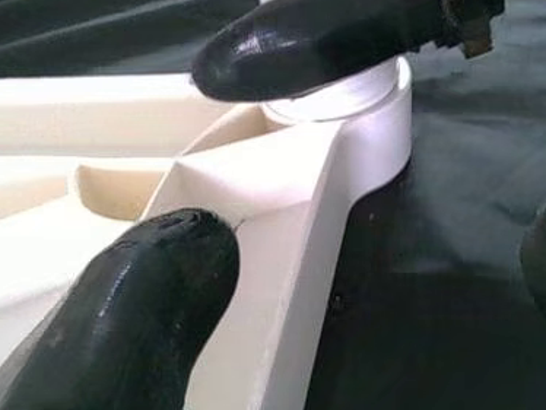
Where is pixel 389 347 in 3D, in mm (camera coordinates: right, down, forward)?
(34, 42, 171)

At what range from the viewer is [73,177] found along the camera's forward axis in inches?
7.39

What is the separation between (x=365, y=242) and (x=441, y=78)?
106 millimetres

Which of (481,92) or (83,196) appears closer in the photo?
(83,196)

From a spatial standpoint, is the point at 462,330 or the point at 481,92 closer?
the point at 462,330

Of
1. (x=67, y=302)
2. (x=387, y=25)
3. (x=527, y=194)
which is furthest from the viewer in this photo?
(x=527, y=194)

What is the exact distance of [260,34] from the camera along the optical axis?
0.542ft

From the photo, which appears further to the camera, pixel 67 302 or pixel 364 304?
pixel 364 304

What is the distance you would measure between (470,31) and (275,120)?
74 mm

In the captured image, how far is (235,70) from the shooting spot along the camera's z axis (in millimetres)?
173

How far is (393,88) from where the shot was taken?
20.3 centimetres

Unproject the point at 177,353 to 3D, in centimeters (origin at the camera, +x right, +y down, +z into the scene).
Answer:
(-1.2, 1.9, 7.5)

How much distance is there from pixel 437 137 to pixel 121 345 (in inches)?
7.64

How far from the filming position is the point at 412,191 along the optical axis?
216 millimetres

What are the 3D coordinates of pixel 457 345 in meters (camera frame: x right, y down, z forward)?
(0.053, 0.040, 0.166)

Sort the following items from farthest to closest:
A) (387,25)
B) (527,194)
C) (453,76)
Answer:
(453,76), (527,194), (387,25)

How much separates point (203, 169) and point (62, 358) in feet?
0.417

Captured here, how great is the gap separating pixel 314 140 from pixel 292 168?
1.1cm

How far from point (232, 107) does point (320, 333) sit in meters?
0.090

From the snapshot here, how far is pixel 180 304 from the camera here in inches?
3.11

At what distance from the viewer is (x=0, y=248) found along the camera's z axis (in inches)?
7.01

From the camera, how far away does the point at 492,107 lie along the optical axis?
9.58 inches

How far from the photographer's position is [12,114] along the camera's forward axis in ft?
0.798
